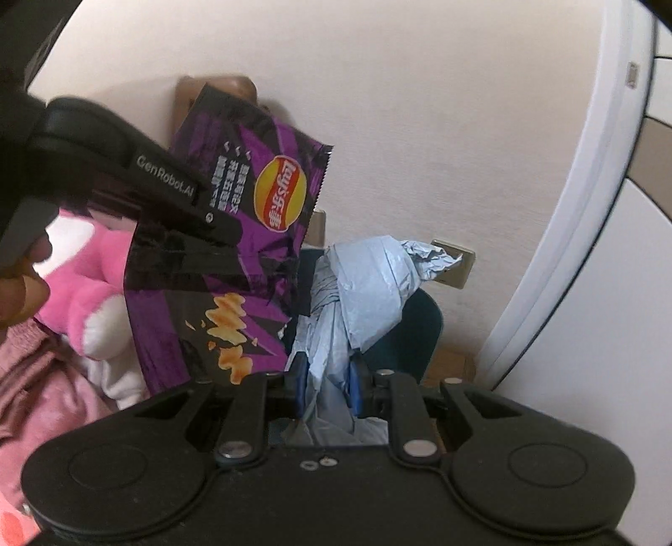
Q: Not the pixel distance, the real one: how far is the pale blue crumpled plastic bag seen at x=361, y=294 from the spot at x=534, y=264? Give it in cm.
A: 46.3
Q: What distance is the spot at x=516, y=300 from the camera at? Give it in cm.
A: 49.1
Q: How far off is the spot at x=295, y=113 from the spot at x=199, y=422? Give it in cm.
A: 49.8
